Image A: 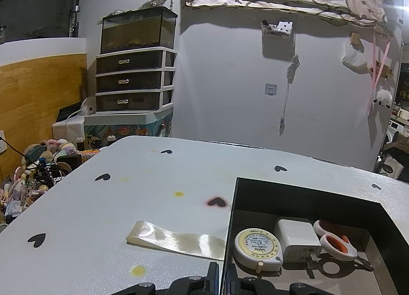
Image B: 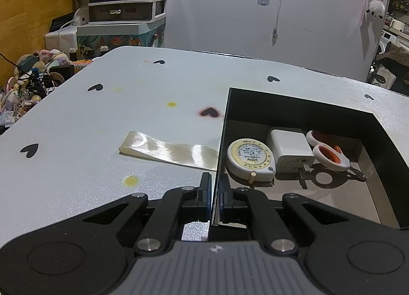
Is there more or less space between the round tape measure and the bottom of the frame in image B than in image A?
more
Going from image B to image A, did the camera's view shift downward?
no
